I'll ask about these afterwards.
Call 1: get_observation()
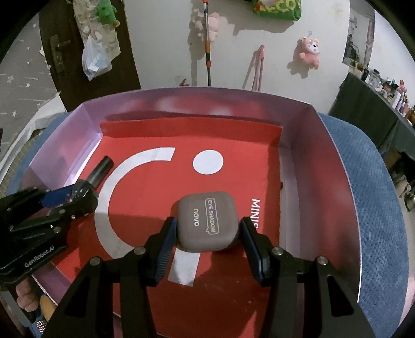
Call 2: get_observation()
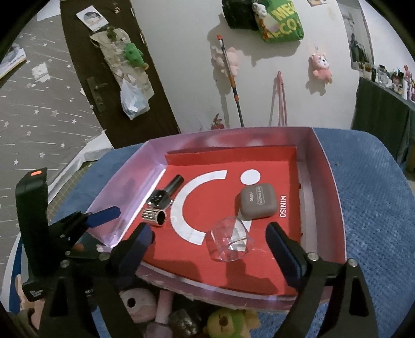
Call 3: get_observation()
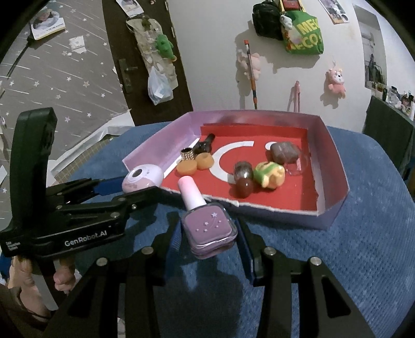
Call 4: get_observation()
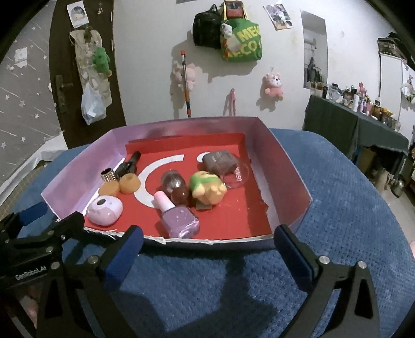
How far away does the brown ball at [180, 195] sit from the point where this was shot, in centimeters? 19 cm
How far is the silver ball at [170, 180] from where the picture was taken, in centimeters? 21 cm
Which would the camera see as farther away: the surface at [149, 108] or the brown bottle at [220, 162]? the surface at [149, 108]
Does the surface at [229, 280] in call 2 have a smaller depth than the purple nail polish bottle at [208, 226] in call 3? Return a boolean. false
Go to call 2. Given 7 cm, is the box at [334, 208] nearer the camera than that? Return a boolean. false
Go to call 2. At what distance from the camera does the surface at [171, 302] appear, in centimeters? 13 cm
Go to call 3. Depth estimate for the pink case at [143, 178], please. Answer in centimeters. 16 cm
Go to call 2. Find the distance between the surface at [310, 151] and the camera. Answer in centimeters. 20 cm
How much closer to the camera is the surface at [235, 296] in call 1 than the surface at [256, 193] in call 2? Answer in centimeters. 10 cm
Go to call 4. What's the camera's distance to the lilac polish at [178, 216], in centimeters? 16 cm
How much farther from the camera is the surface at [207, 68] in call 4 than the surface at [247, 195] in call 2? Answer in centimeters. 90 cm
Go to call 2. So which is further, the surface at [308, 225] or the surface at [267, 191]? the surface at [267, 191]
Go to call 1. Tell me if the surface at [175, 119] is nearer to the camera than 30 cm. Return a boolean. true
